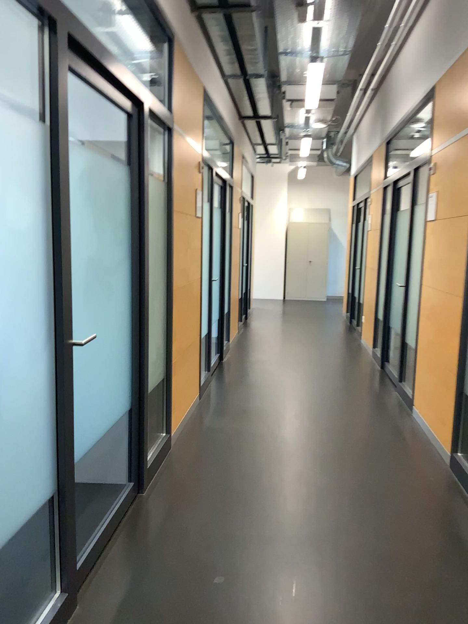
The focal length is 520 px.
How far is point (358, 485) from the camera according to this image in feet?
9.84

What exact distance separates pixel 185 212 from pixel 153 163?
400mm

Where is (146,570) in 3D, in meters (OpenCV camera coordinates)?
(-0.37, 1.09, 2.18)

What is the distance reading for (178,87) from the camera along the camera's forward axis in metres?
3.33

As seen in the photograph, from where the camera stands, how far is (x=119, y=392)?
8.54 feet

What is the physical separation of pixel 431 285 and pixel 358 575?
2.33 m

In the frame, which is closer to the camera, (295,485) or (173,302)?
(295,485)

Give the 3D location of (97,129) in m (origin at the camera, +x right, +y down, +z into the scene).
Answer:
(-0.97, -1.27, 3.65)

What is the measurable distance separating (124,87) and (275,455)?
2336 millimetres

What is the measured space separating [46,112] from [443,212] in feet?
9.54

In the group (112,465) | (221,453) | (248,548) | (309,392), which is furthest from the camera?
(309,392)

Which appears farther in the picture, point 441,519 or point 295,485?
point 295,485

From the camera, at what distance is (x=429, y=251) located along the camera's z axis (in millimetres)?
3934

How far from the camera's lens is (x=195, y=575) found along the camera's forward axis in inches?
85.0

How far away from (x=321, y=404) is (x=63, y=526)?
9.55ft

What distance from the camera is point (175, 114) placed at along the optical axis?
3.31 metres

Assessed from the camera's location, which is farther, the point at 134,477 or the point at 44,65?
the point at 134,477

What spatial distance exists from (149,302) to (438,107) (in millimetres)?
2532

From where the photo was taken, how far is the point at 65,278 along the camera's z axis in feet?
5.74

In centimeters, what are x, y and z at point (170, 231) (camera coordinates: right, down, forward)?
(-43, -52, 347)

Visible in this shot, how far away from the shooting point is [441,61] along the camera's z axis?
3.99 meters

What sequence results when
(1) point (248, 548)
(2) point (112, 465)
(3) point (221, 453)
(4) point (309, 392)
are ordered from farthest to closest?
(4) point (309, 392), (3) point (221, 453), (2) point (112, 465), (1) point (248, 548)

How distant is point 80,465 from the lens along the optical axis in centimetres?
289
